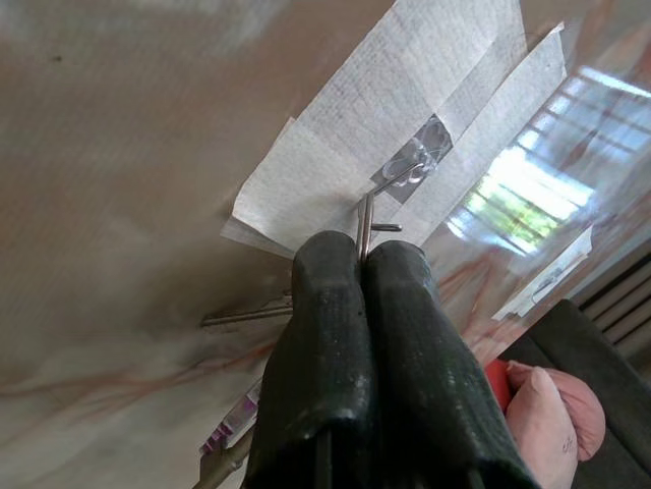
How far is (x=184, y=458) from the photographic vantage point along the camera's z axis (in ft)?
0.604

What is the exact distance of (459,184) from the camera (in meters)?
0.150

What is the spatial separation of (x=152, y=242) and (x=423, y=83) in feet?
0.251

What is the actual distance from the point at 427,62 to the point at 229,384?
5.17 inches

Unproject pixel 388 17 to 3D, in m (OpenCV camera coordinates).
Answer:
(0.013, -0.048, 0.087)

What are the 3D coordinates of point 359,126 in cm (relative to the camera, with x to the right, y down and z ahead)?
(0.8, -2.9, 10.3)

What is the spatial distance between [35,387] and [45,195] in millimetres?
59

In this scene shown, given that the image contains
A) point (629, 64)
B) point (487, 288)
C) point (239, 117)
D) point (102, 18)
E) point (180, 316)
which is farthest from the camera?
point (487, 288)

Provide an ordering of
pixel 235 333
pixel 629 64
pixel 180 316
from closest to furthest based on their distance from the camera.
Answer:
pixel 180 316
pixel 235 333
pixel 629 64

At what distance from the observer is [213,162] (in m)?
0.087

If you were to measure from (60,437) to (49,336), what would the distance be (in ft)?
0.168

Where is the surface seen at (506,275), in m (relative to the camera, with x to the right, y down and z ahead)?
(0.125, 0.022, 0.289)

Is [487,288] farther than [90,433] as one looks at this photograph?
Yes

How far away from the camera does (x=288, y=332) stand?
0.078 metres

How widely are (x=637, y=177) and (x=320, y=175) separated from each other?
314 millimetres

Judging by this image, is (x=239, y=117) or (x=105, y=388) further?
(x=105, y=388)

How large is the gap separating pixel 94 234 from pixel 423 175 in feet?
0.310

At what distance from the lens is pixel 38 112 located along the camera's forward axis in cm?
6.4

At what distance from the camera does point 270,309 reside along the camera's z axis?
0.430 ft

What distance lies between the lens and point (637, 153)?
0.264m

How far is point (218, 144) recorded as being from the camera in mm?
85

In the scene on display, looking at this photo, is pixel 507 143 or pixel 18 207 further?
pixel 507 143

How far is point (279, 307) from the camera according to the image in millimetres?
134
